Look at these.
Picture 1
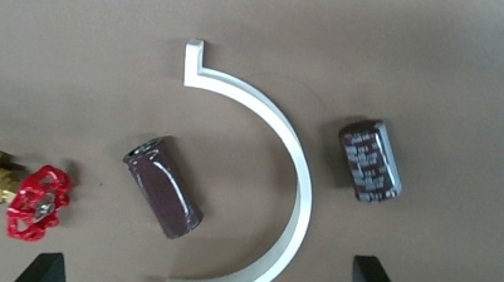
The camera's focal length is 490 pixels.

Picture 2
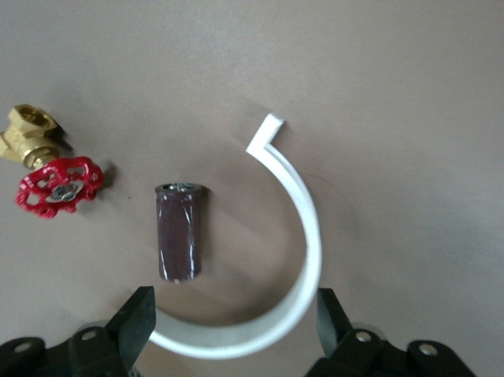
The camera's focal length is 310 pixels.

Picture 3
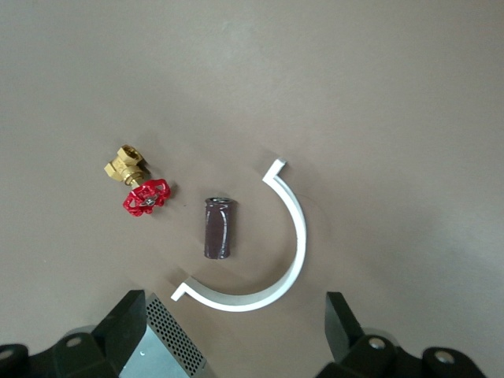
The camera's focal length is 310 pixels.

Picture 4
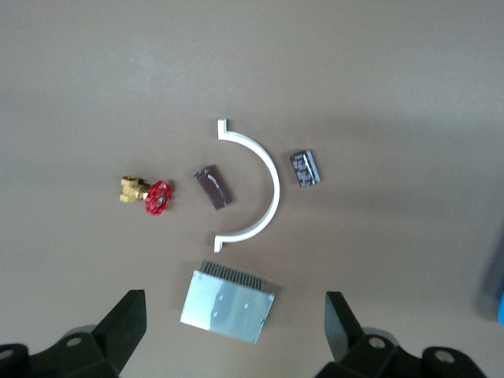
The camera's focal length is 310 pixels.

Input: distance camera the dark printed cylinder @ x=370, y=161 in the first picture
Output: 29.9 cm
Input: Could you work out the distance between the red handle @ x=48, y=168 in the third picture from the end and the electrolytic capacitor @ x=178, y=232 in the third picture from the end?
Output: 8.5 cm
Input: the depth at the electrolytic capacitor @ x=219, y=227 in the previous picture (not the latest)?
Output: 31.7 cm
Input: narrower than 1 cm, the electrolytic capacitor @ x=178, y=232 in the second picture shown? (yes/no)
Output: No
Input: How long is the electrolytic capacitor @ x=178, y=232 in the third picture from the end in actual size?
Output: 6.5 cm
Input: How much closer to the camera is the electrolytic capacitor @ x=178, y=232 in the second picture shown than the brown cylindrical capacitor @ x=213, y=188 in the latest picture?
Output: 24.2 cm
